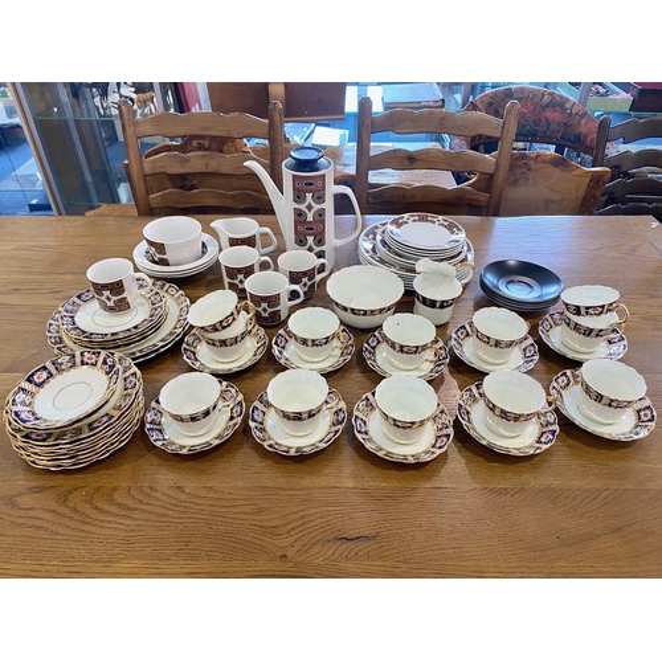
[INFO] the saucer at pixel (614, 430) distance from lens (metres): 0.975
[INFO] the teacup at pixel (404, 407) depth from viewpoint (metres): 0.997
[INFO] the patterned porcelain cup at pixel (513, 401) z-depth (metres): 1.004
